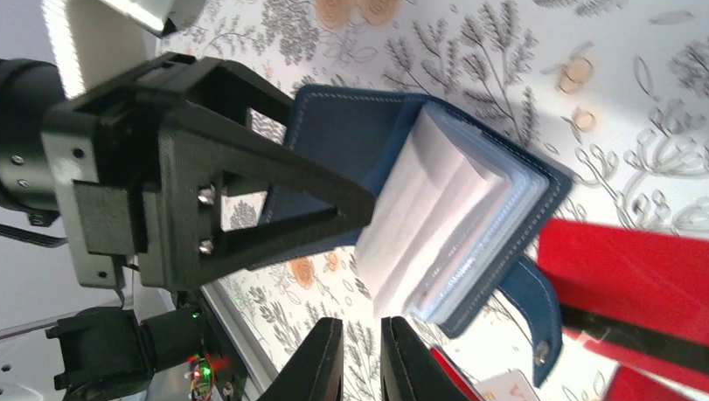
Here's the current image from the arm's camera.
depth to the point at (219, 31): 14.3 in
the point at (476, 170) camera distance: 6.0 in
camera-nearest of the point at (441, 117) and the point at (274, 71): the point at (441, 117)
the point at (708, 51) distance to camera: 4.7 in
camera-to-point at (464, 324) distance: 7.5 in
depth reading for the point at (705, 106): 4.7 in
